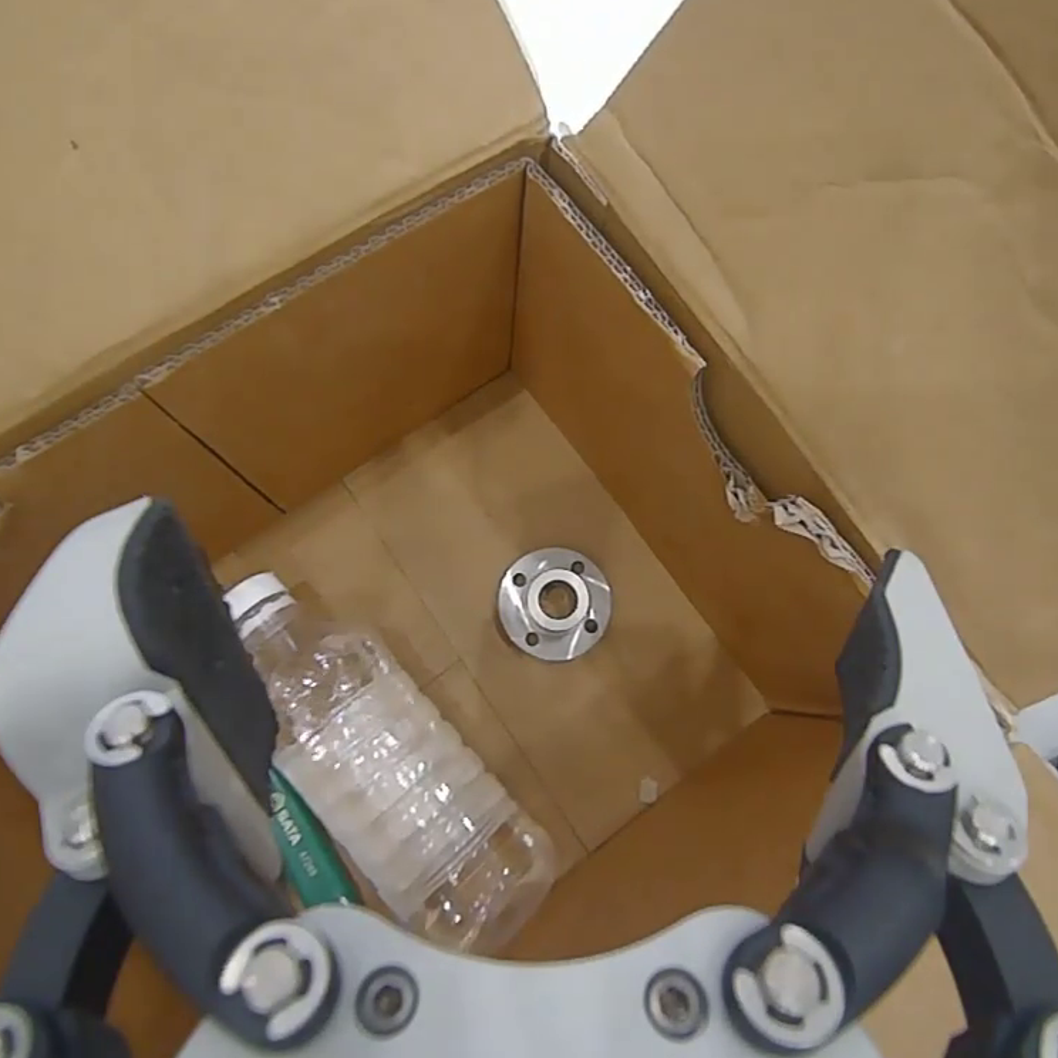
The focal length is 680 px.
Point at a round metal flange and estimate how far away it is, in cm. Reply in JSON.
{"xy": [555, 605], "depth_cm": 34.2}
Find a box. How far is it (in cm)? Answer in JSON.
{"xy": [930, 233], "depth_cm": 18.2}
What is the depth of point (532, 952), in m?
0.286
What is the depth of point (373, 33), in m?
0.203
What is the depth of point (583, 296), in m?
0.253
